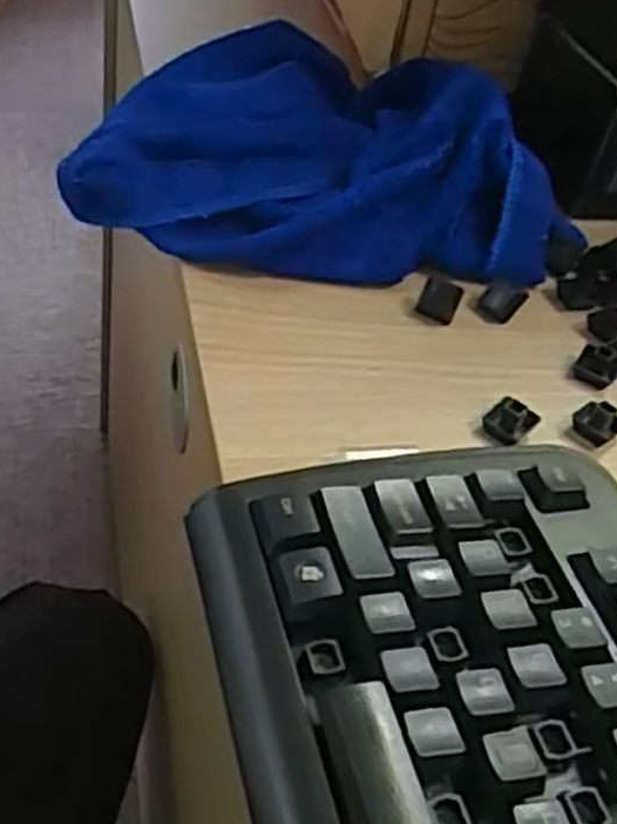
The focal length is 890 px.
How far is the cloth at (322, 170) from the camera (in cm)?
45.2
